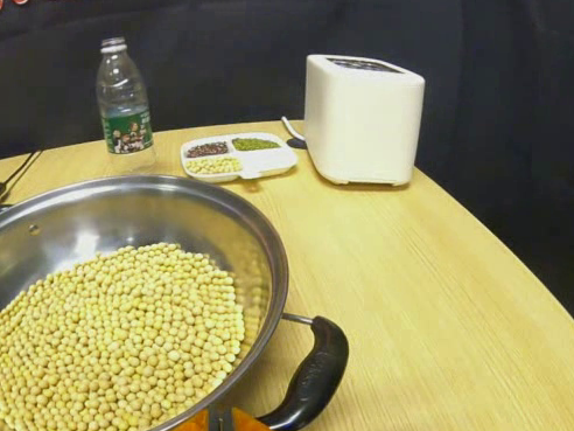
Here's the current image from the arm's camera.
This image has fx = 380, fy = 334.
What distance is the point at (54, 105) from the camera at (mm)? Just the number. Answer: 599
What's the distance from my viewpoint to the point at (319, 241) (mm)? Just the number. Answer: 336
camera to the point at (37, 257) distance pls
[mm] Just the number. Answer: 252
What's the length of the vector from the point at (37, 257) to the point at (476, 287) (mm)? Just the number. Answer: 370
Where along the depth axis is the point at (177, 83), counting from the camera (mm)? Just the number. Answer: 657
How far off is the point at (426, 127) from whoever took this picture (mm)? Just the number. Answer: 760
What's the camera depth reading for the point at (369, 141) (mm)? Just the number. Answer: 396
